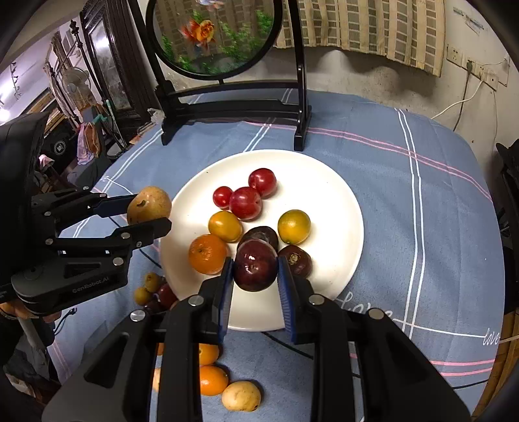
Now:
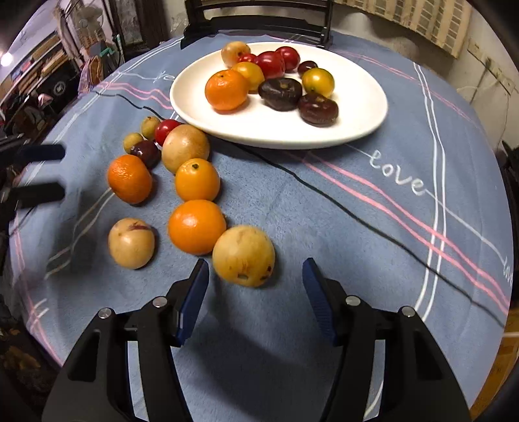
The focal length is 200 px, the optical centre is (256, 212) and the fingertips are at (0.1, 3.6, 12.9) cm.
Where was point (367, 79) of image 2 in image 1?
[346, 194]
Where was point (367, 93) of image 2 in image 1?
[345, 218]
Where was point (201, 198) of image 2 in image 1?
[208, 363]
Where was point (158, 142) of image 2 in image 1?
[162, 302]
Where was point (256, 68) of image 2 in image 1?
[232, 219]
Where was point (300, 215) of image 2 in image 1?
[277, 369]
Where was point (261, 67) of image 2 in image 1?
[237, 215]
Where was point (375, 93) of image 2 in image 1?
[353, 217]
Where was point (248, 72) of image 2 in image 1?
[225, 227]
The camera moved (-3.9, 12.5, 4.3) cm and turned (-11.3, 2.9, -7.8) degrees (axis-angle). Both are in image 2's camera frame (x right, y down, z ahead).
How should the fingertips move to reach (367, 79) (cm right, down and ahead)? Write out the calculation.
In image 1: (346, 194)
Lens distortion: too large to triangulate
Depth by eye ≈ 19.0 cm
Right of the camera ≈ 14.6 cm
Down from the camera ≈ -17.5 cm
From the fingertips = (right, down, depth) − fingertips = (14.6, -17.5, 19.0) − (0.1, 3.6, 12.9) = (14.5, -21.1, 6.1) cm
Between the fingers? no
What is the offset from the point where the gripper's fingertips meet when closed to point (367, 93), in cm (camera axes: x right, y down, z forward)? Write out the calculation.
In image 1: (345, 218)
Lens distortion: too large to triangulate
Depth by eye ≈ 18.5 cm
Right of the camera ≈ 13.6 cm
Down from the camera ≈ -14.6 cm
From the fingertips = (right, down, depth) − fingertips = (13.6, -14.6, 18.5) − (0.1, 3.6, 12.9) = (13.5, -18.2, 5.6) cm
Between the fingers? no
